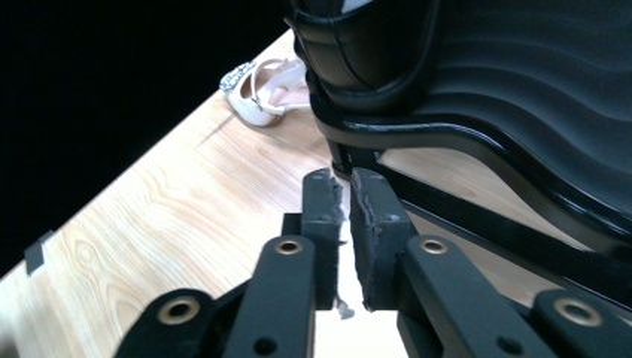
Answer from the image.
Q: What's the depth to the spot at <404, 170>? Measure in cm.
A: 32.7 centimetres
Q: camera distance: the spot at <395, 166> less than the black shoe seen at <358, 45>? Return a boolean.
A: False
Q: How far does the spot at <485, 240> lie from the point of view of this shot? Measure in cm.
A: 25.8 centimetres
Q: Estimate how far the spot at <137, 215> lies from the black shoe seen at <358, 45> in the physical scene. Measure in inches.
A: 13.9 inches
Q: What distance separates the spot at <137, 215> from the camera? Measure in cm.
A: 39.8 centimetres
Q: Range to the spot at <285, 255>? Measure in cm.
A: 6.7 centimetres
